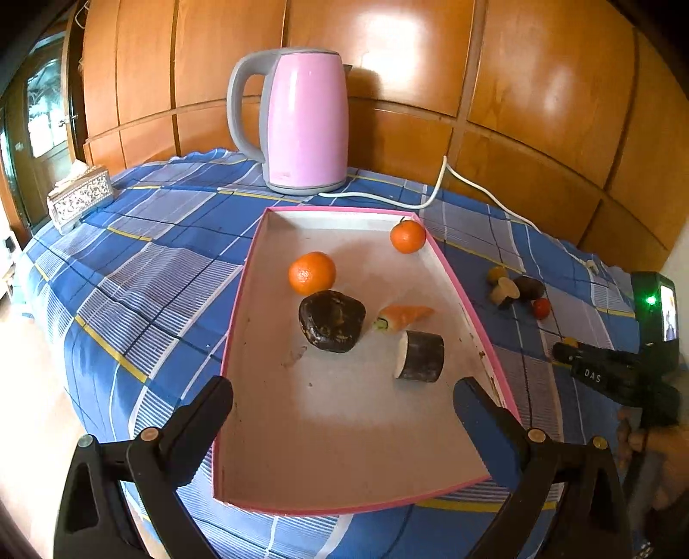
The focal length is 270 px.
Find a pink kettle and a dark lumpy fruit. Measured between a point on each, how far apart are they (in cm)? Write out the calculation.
Pink kettle: at (305, 120), depth ≈ 31.1 cm
Dark lumpy fruit: at (331, 321), depth ≈ 18.4 cm
Offset in the image plane ≈ 27.3 cm
Depth offset = 31.1 − 18.4 = 12.7 cm
Total distance = √(offset in the image plane² + depth offset²) = √(27.3² + 12.7²) = 30.1 cm
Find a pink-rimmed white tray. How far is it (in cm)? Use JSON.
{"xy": [240, 301], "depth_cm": 19.4}
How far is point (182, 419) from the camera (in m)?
0.069
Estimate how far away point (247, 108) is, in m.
0.479
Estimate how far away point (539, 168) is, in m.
0.381
